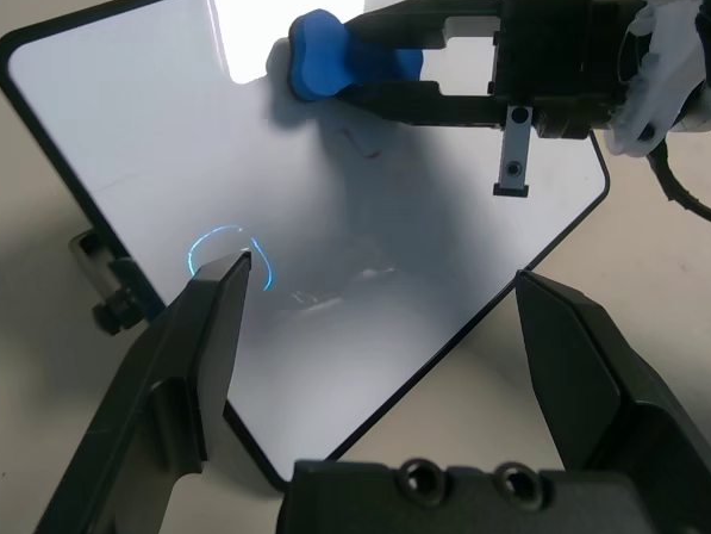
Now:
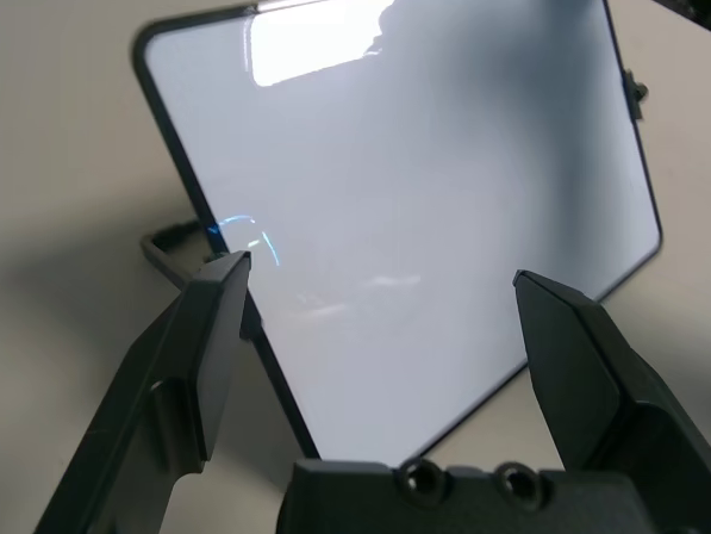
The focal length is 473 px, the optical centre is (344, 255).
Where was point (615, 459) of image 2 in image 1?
on the gripper
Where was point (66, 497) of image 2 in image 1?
on the gripper
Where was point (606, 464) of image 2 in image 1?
on the gripper
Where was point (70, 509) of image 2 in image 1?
on the gripper
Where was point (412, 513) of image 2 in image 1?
on the gripper
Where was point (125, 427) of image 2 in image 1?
on the gripper
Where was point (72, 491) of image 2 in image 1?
on the gripper
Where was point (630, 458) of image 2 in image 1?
on the gripper
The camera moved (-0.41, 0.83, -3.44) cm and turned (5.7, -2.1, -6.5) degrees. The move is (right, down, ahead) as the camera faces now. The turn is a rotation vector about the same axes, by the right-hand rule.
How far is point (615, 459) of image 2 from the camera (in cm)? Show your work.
Same point in image 1: it moves with the camera, so can't triangulate
Estimated depth ~ 8.4 cm
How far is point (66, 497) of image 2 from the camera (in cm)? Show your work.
Same point in image 1: it moves with the camera, so can't triangulate
Estimated depth ~ 5.8 cm
